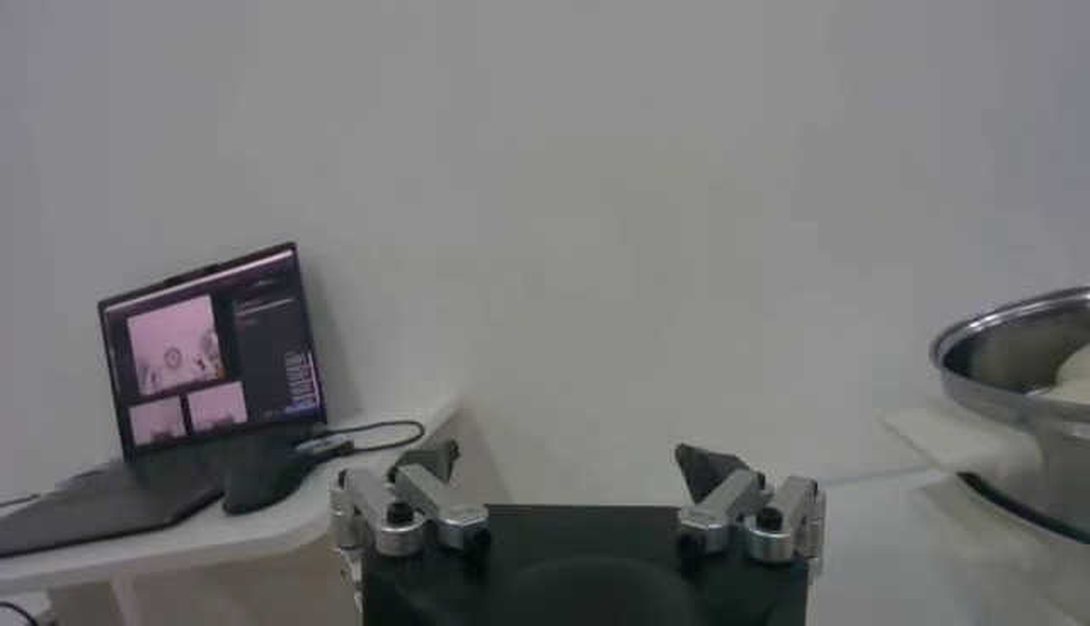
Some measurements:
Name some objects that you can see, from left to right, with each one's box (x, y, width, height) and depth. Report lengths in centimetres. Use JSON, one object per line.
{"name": "black laptop", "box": [0, 243, 325, 313], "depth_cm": 81.4}
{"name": "black computer mouse", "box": [223, 444, 97, 71], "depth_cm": 51.3}
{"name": "metal pan", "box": [930, 286, 160, 245], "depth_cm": 43.1}

